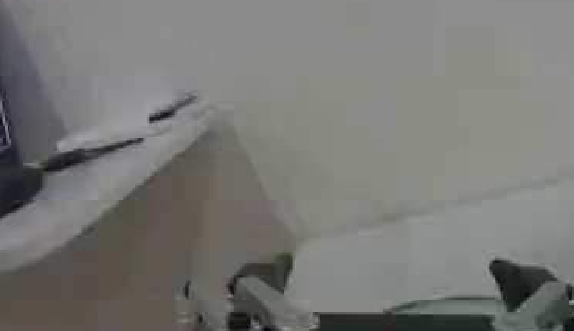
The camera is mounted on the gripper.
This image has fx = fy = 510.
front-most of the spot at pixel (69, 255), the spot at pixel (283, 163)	The spot at pixel (283, 163)
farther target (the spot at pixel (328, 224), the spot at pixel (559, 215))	The spot at pixel (328, 224)
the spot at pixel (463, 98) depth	59.8 cm
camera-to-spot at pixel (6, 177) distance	50.9 cm
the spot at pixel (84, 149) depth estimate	61.6 cm
